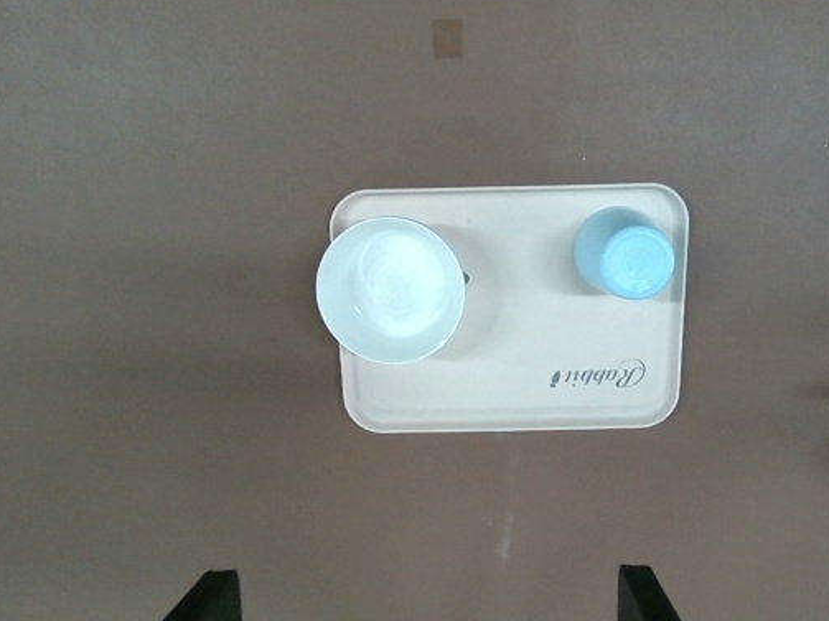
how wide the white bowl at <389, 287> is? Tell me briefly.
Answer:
About 4.8 inches.
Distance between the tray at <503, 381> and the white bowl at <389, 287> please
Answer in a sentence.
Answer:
They're about 5.3 inches apart.
